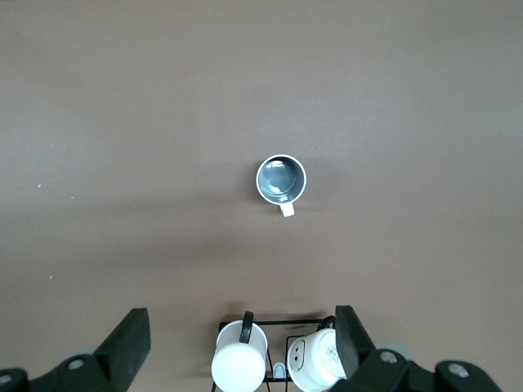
The approach depth from the fingertips to the cup seen at (x=239, y=361) is about 30.8 cm.
The end effector points straight at the cup seen at (x=239, y=361) after shifting 2.5 cm to the left and 23.7 cm down.
